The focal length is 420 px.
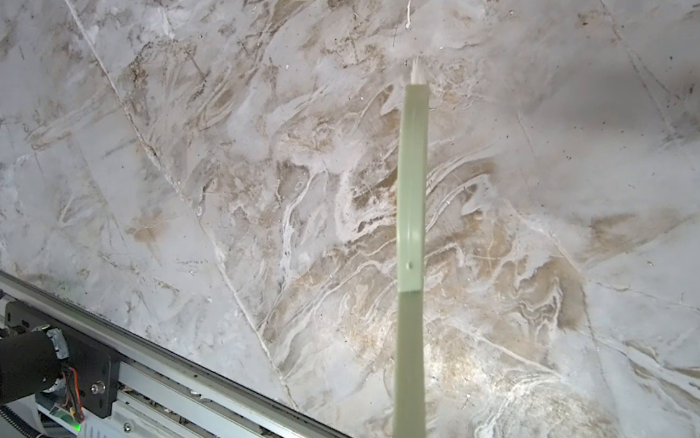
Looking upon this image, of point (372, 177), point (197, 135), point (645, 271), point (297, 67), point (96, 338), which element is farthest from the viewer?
point (96, 338)

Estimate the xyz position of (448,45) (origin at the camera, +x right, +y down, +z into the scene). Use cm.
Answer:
(7.0, -11.3, 28.9)

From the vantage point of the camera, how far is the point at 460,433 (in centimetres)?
28.9

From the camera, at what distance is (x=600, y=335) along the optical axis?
0.241 metres

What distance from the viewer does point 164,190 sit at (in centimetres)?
43.8

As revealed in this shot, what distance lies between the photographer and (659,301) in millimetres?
224

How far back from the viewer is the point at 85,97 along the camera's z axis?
1.630 ft

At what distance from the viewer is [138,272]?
0.463m

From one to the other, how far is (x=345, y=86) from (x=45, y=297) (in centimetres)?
45.6

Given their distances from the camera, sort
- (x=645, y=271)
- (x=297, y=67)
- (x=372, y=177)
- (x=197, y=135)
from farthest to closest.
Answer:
(x=197, y=135) → (x=297, y=67) → (x=372, y=177) → (x=645, y=271)

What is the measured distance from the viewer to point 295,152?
35.8 cm

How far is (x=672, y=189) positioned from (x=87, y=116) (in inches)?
21.49

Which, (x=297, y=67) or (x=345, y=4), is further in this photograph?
(x=297, y=67)

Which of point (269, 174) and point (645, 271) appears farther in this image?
point (269, 174)

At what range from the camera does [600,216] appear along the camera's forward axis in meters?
0.240

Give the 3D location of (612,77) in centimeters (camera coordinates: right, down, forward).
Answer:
(15.9, -8.0, 23.6)

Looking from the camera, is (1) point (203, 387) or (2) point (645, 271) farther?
(1) point (203, 387)

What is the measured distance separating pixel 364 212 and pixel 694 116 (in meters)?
0.220

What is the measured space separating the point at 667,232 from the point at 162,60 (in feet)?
1.459

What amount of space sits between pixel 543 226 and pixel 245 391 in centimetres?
29.8

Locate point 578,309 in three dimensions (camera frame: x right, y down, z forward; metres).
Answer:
(0.146, 0.054, 0.247)

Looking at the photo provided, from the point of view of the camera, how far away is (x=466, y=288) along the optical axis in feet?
0.935

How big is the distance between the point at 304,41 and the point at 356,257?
169 millimetres
